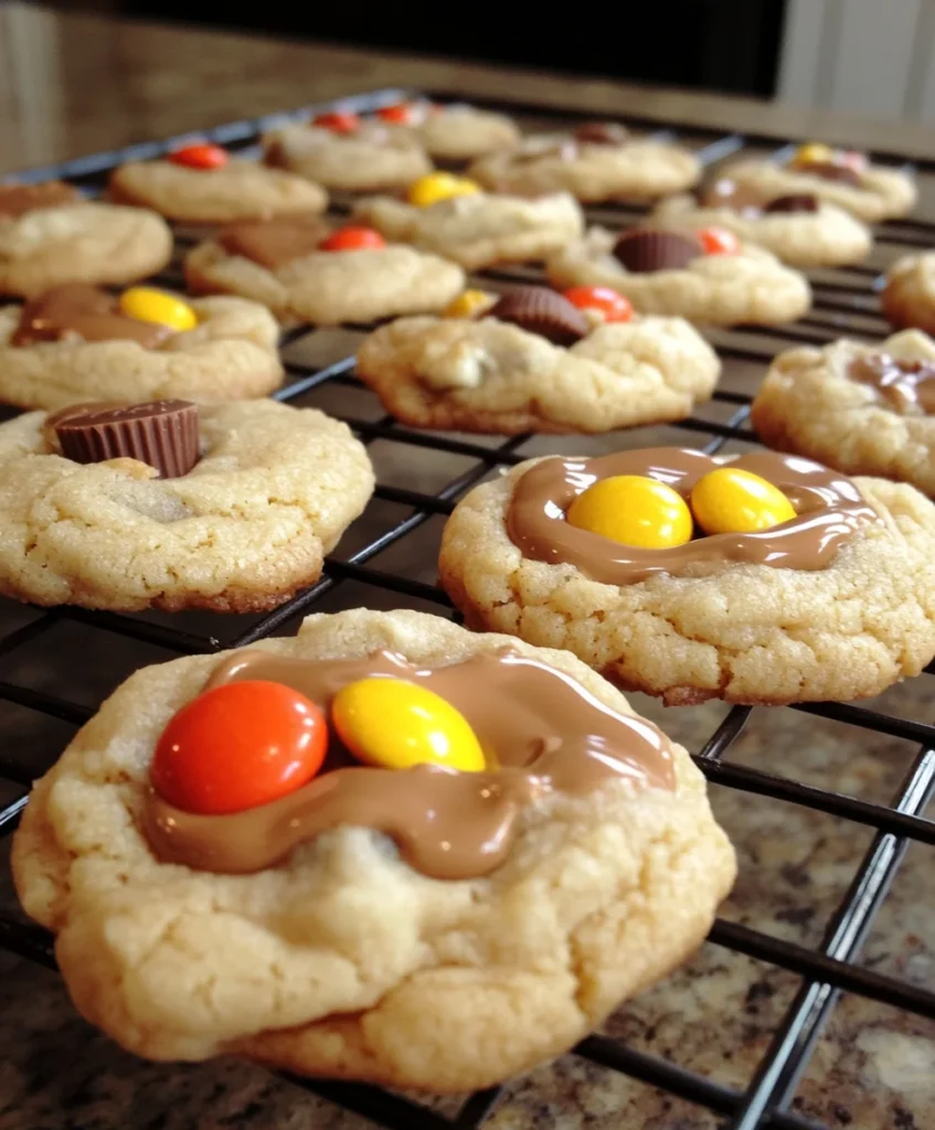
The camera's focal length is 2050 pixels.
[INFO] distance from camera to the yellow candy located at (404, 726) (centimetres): 17.8
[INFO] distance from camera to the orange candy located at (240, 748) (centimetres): 17.6
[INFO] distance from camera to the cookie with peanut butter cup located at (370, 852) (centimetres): 17.1
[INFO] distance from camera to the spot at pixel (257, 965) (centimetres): 16.5
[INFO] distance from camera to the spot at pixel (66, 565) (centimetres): 22.3
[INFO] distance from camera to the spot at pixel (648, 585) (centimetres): 21.7
